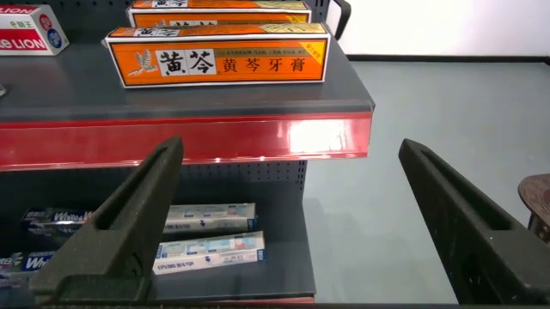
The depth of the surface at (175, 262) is 56 cm.
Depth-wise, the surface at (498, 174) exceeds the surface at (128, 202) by 152 cm.
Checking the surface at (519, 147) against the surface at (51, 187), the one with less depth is the surface at (51, 187).
